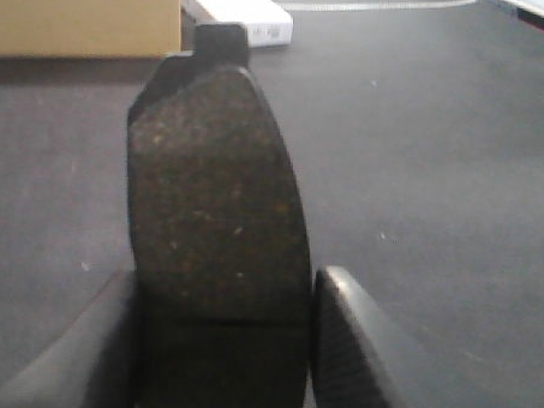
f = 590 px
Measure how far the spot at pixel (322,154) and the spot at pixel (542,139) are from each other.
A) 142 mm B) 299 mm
B) 299 mm
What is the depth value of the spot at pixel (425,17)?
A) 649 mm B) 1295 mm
B) 1295 mm
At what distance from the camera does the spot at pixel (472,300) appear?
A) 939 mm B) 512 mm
B) 512 mm
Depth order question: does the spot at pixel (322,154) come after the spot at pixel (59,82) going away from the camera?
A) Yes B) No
B) No
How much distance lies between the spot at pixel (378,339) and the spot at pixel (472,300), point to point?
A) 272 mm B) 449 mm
B) 449 mm
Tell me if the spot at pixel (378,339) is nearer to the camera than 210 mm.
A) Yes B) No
A) Yes
